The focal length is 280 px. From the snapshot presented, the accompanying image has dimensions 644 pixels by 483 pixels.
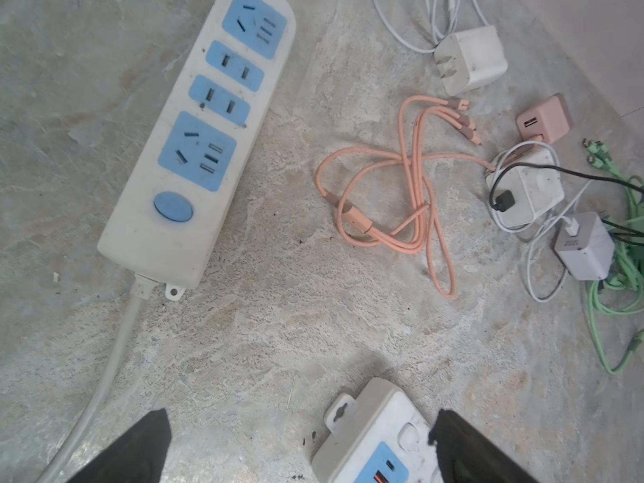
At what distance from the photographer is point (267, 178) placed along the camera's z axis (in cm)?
20.8

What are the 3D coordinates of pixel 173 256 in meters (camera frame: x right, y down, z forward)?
(-0.081, 0.008, 0.148)

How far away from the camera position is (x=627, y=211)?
42.8cm

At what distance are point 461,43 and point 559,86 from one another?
0.204 metres

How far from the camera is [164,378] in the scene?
6.40 inches

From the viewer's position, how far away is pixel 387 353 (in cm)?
23.3

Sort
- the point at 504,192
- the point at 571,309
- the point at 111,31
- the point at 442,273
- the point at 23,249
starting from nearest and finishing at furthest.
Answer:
1. the point at 23,249
2. the point at 111,31
3. the point at 442,273
4. the point at 504,192
5. the point at 571,309

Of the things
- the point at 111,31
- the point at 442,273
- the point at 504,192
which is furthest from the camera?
the point at 504,192

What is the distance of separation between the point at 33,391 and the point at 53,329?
0.031m

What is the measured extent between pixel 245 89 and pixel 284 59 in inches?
1.44

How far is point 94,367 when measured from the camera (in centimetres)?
14.8

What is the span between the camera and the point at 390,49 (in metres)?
0.277

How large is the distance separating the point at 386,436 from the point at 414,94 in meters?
0.272

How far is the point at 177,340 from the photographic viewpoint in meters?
0.169

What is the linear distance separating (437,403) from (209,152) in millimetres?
260

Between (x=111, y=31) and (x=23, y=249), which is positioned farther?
(x=111, y=31)

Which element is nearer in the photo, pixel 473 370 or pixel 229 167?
pixel 229 167

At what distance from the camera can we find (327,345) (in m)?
0.211

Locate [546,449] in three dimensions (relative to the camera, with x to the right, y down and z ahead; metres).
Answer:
(0.233, 0.203, 0.301)

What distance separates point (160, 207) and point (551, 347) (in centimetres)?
40.1

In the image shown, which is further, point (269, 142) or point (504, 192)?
point (504, 192)

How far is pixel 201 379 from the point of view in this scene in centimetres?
17.1

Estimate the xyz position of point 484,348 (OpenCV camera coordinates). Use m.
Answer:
(0.155, 0.098, 0.281)
